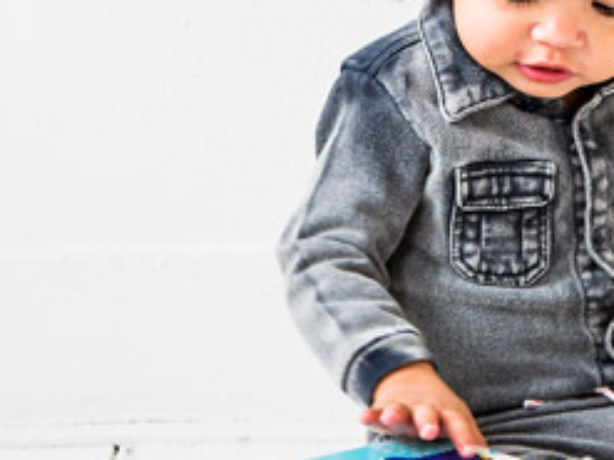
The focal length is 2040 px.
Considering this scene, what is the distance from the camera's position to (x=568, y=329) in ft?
4.81

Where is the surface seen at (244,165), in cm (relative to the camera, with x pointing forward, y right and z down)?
(183, -6, -6)

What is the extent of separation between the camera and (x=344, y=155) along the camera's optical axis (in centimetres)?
143

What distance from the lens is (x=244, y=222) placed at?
6.04 feet

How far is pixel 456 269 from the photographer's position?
1444 millimetres

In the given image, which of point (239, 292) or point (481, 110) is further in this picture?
point (239, 292)

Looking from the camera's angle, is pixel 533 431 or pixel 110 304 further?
pixel 110 304

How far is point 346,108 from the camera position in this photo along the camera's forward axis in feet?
4.73

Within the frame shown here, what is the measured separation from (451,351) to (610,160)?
0.18 m

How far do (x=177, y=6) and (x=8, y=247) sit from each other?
10.5 inches

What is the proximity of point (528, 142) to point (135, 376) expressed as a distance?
57 cm

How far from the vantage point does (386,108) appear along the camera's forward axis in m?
1.43

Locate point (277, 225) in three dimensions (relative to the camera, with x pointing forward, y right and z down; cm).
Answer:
(184, -3, 0)

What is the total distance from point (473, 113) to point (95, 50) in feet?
1.62

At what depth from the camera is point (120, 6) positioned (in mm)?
1797

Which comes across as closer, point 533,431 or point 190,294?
point 533,431

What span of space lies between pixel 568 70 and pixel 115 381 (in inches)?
25.9

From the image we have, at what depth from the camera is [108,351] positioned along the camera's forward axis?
1.86 metres

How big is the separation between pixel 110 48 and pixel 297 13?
6.6 inches

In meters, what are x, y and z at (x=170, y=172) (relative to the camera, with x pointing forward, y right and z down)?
(1.83, -0.12, -0.05)

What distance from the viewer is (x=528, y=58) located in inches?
53.6
